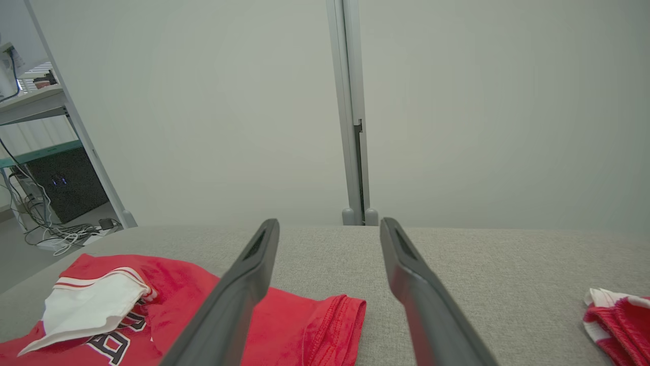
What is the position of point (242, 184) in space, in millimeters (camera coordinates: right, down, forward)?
(-279, -61, 849)

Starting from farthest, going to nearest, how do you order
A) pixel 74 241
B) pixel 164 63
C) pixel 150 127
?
pixel 74 241, pixel 150 127, pixel 164 63

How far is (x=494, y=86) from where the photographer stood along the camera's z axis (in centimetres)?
56.0

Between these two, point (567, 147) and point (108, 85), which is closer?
point (567, 147)

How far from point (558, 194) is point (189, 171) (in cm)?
111.3

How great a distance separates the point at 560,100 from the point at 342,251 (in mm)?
610

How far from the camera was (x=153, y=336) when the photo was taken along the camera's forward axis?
248mm

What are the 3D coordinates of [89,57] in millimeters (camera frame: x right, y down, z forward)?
(-783, -484, 795)

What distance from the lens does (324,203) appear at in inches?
31.46

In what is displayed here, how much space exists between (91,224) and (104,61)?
1.233m

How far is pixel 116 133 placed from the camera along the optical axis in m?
0.893

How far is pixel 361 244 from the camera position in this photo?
0.379 m

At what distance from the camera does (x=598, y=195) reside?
0.589 meters

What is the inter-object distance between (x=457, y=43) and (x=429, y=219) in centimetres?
44.5

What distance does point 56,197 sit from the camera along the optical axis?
5.157 ft

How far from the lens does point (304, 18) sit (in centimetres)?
60.7

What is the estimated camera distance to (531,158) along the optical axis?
23.54 inches

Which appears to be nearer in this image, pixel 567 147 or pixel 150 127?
pixel 567 147

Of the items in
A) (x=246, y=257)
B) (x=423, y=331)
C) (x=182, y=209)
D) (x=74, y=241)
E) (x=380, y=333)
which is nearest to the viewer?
(x=423, y=331)

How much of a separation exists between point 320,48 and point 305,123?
189 millimetres

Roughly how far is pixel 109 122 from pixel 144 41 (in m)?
0.345

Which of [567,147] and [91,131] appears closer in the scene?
[567,147]

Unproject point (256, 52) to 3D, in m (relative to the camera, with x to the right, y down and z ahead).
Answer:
(-0.182, -0.402, 0.666)
